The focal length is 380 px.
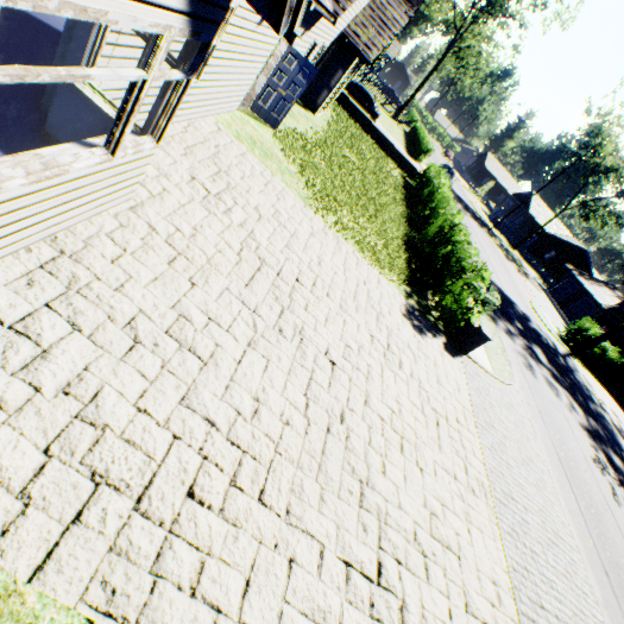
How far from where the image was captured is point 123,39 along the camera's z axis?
517cm

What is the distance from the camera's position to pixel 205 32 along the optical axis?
4.39 metres

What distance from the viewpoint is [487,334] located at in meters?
11.8

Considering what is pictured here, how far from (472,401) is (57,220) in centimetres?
1009

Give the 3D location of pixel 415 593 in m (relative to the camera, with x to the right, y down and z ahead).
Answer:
(1.35, 3.70, 4.84)

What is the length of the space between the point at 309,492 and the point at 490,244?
1588 inches

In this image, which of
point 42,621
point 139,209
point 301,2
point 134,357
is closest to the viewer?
point 42,621

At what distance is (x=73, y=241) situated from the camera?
4.61 meters

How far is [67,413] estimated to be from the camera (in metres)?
3.34

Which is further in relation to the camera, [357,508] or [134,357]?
[357,508]

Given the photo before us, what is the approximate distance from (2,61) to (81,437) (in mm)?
6217

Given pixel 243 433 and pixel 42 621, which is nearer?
pixel 42 621

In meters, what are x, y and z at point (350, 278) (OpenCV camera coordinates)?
(0.95, -0.82, 9.88)

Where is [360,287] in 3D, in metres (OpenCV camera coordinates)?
(1.24, -0.62, 10.03)

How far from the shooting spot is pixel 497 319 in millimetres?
19519

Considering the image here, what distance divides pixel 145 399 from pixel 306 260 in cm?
551

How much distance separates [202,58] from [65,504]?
5035 millimetres

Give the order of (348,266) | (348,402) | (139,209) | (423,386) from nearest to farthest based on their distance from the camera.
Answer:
(139,209) < (348,402) < (423,386) < (348,266)

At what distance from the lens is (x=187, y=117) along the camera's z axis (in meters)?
8.86

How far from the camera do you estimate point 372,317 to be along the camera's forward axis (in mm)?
9337

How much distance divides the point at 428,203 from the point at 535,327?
1195 centimetres

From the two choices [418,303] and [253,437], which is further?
[418,303]

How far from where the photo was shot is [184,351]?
474cm
